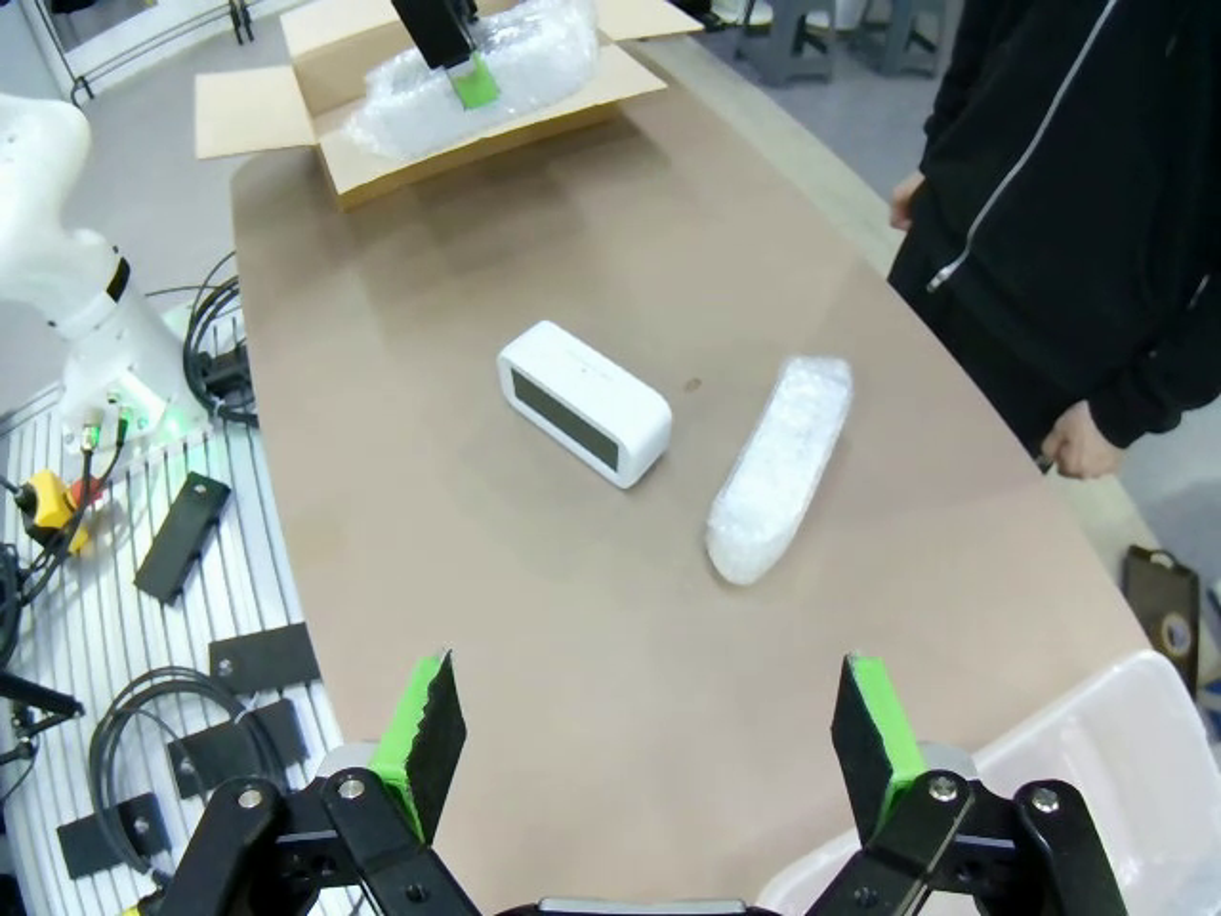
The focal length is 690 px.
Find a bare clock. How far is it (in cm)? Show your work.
Location: (582, 401)
Endpoints: (510, 342), (660, 457)
Size in pixels = √((660 − 510)² + (457 − 342)²) = 189 px
Physical size ≈ 14.0 cm
Distance = focal length × physical size ÷ size in pixels = 690 × 14.0 ÷ 189 = 51.1 cm
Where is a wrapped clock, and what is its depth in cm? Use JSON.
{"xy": [781, 468], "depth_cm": 44.2}
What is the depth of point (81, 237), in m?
0.54
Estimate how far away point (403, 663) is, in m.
0.46
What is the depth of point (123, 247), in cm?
205.6
